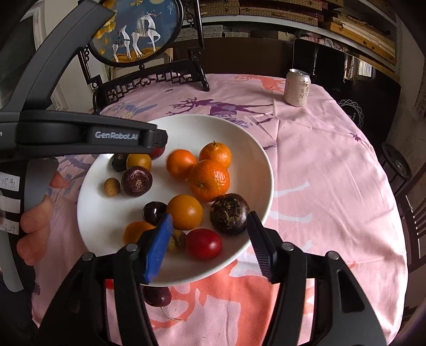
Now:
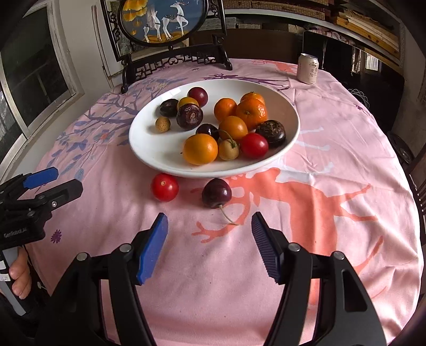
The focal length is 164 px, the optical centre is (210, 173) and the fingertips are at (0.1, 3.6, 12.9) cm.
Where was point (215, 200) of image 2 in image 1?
[154, 304]
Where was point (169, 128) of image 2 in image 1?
[119, 190]
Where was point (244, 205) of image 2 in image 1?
[189, 303]
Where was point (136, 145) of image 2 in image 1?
[82, 214]
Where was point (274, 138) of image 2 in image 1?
[231, 228]
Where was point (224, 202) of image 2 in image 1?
[163, 305]
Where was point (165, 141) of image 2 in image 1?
[113, 210]
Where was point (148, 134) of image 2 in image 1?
[98, 196]
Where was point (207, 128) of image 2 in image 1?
[153, 208]
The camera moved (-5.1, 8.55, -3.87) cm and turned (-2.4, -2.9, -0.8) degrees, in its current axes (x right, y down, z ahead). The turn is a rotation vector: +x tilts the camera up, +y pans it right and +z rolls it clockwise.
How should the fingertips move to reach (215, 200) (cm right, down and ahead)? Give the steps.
Same point in image 1: (154, 304)
Lens distortion: too large to triangulate
Depth: about 14.9 cm
Right of the camera = (x - centre x) * depth / focal length = (215 - 210) * 14.9 / 164 = 0.5 cm
Down from the camera = (y - centre y) * depth / focal length = (200 - 173) * 14.9 / 164 = 2.5 cm
From the fingertips = (right, down, depth) - fingertips = (0.5, 2.5, 14.9) - (0.1, 3.6, 12.9) = (0.4, -1.1, 2.0) cm
Between the fingers? no
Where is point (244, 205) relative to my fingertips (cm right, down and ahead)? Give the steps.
Same point in image 1: (189, 303)
Lens distortion: too large to triangulate
Depth: about 16.3 cm
Right of the camera: about 3.5 cm
Down from the camera: about 3.3 cm
From the fingertips = (right, down, depth) - fingertips = (3.5, 3.3, 16.3) - (0.1, 3.6, 12.9) = (3.4, -0.3, 3.4) cm
Between the fingers? no
